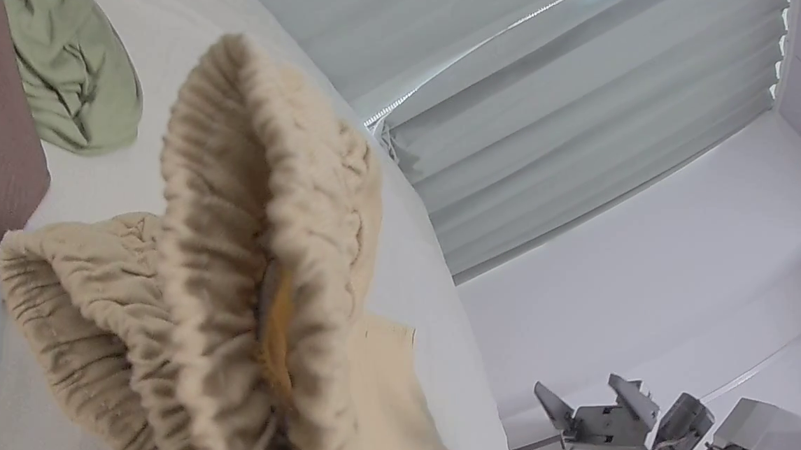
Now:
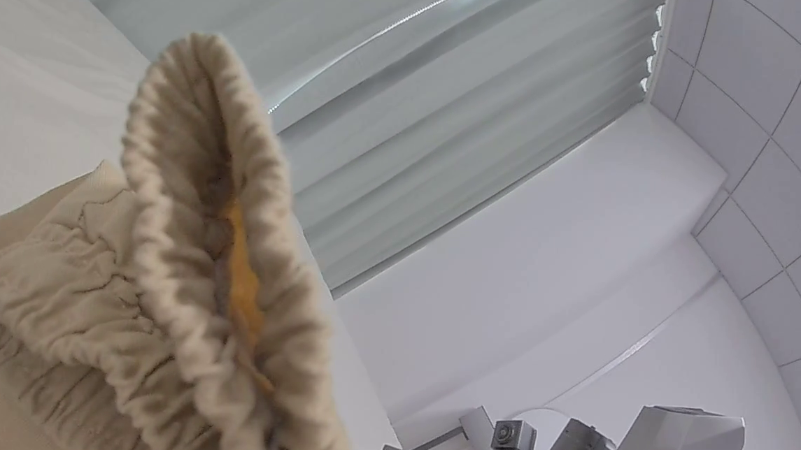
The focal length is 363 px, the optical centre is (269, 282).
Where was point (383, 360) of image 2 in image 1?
[491, 355]
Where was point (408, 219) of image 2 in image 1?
[533, 213]
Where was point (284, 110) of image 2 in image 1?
[421, 95]
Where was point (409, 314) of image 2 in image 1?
[523, 311]
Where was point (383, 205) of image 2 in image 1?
[509, 197]
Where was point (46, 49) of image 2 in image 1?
[235, 32]
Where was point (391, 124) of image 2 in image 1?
[524, 115]
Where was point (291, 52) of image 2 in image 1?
[431, 39]
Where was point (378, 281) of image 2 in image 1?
[495, 274]
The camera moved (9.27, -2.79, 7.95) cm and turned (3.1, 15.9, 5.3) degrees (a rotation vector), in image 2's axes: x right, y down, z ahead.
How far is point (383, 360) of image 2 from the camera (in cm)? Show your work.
Same point in image 1: (491, 355)
Lens distortion: too large to triangulate
Estimated depth ≈ 210.3 cm
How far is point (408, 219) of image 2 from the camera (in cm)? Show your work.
Same point in image 1: (533, 213)
Lens distortion: too large to triangulate
Estimated depth ≈ 195.9 cm
